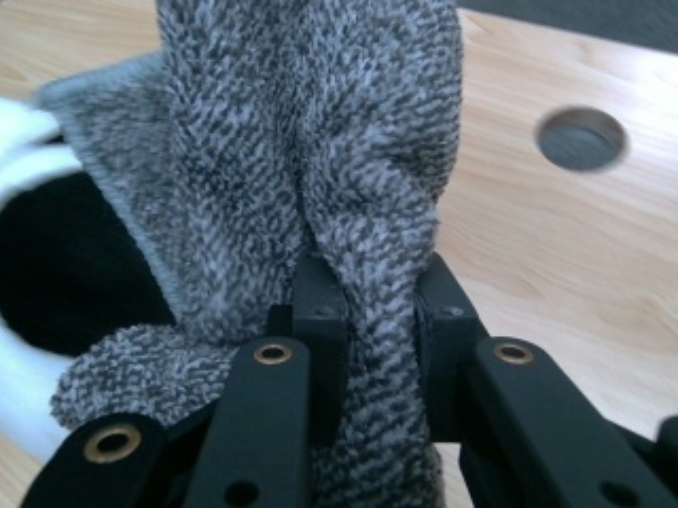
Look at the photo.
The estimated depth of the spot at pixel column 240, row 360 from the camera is 7 cm.
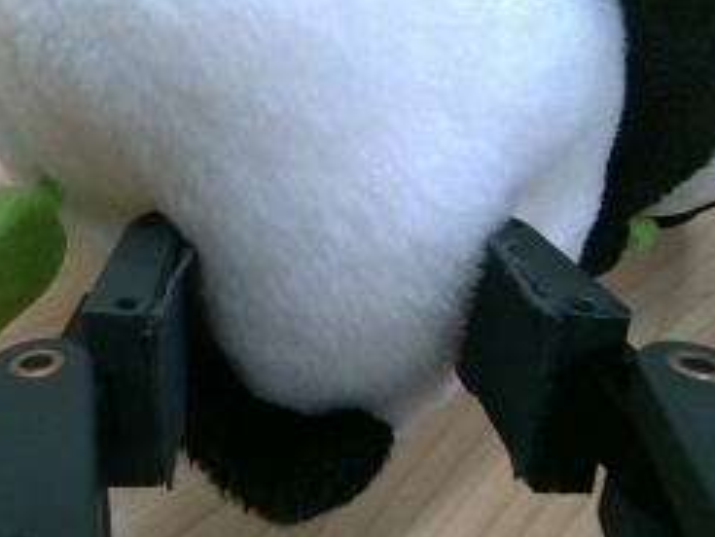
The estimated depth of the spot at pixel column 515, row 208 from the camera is 11 cm.
